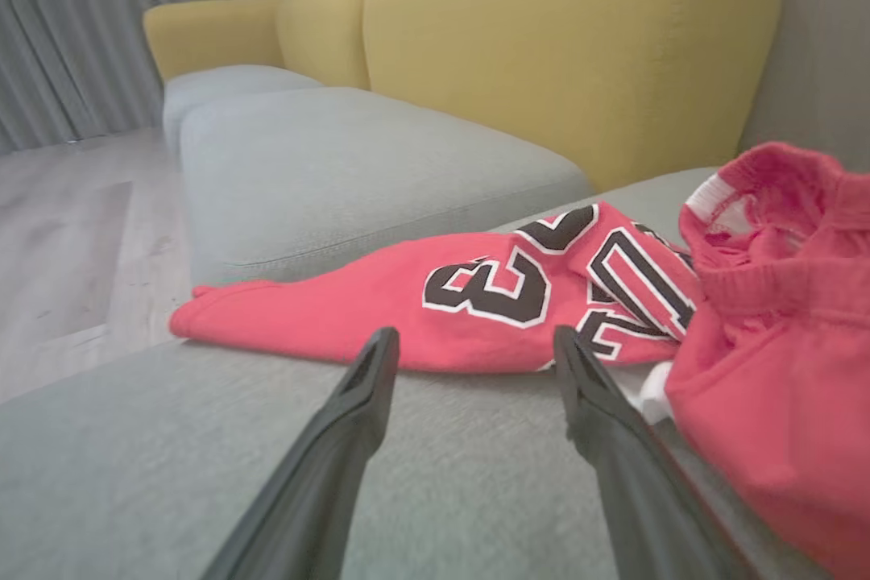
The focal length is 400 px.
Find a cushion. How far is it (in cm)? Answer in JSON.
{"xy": [335, 171], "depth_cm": 53.2}
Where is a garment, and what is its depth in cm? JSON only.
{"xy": [475, 292], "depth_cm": 19.3}
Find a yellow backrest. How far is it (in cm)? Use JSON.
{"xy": [615, 79], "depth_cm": 58.7}
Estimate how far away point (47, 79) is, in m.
2.21
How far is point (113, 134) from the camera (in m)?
2.46
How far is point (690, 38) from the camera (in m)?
0.53
